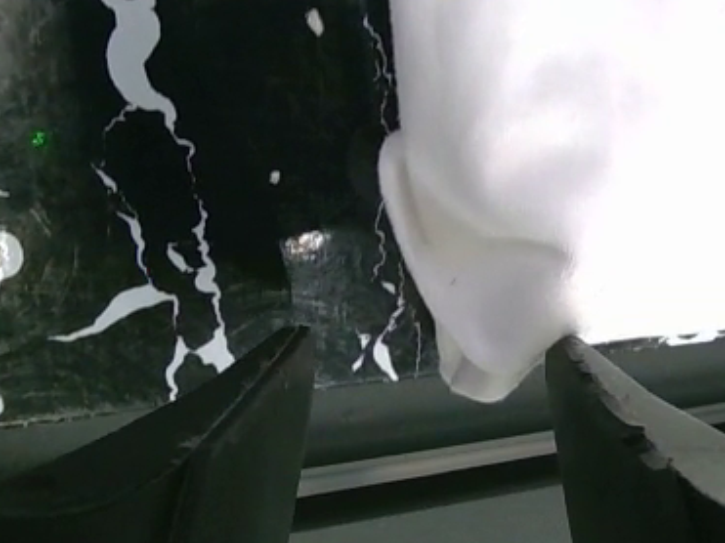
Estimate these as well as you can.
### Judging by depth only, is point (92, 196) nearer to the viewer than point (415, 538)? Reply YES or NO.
YES

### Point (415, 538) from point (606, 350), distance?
Best guess: 7.3cm.

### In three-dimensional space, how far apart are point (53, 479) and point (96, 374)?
Close to 8.2cm.

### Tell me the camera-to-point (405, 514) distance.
Close to 20.2cm.

